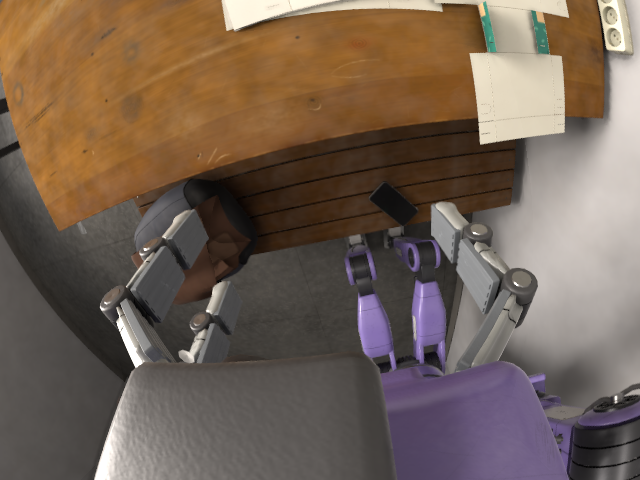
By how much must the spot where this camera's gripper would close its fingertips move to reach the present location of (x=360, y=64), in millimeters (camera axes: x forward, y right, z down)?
(140, 51, -224)

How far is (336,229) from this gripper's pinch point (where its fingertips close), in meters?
0.628

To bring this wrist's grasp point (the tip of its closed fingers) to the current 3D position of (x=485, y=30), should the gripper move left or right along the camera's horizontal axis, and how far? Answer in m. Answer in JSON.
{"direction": "right", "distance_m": 0.229}

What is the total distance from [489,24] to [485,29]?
0.070 feet

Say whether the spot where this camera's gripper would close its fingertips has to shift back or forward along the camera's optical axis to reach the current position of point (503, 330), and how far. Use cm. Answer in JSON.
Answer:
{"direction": "back", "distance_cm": 8.1}

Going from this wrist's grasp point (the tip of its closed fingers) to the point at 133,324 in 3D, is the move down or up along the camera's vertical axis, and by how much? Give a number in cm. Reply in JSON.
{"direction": "down", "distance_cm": 2.7}

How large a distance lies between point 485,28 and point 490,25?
2.3cm

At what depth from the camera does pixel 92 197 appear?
1.245 feet

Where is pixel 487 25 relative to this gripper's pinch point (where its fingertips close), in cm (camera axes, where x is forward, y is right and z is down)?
(7.9, 22.4, -28.8)

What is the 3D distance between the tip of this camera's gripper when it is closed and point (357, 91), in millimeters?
256

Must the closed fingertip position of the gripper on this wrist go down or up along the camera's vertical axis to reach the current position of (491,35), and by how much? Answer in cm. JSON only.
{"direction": "up", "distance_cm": 27.1}

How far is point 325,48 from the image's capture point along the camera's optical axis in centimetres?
28.3

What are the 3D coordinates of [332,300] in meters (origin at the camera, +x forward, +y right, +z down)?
(1.572, 0.074, 0.356)

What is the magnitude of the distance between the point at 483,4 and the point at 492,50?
0.224 ft

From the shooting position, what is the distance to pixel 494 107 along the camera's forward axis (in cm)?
31.4

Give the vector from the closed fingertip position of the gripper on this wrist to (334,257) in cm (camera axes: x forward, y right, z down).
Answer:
(124.3, 7.4, 9.0)

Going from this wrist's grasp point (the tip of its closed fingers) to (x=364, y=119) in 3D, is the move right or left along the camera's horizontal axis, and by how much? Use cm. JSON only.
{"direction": "right", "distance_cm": 5.8}

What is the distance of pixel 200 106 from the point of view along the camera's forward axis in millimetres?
317

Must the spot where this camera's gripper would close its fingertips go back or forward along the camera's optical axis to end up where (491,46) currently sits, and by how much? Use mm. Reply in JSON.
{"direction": "forward", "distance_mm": 96}

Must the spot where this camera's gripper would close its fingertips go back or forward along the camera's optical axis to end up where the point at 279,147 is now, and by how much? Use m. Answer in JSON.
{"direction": "forward", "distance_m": 0.202}
